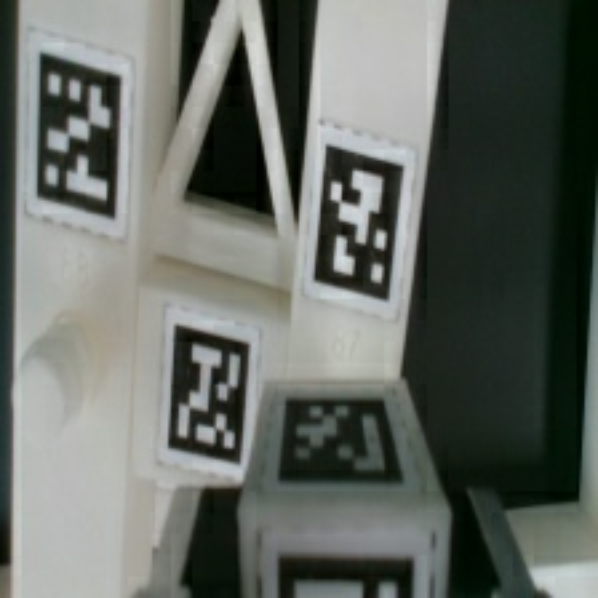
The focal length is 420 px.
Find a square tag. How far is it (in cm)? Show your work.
Pixel: (78, 97)
Edges: (27, 133), (128, 136)
Size in pixels = √((128 - 27)² + (136 - 133)²) = 101 px
Real size ≈ 2.3 cm
Distance from the camera = focal length × real size / size in pixels = 420 × 2.3 / 101 = 9.6 cm
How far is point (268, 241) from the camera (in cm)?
11.1
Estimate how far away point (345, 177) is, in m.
0.101
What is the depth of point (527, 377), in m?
0.217
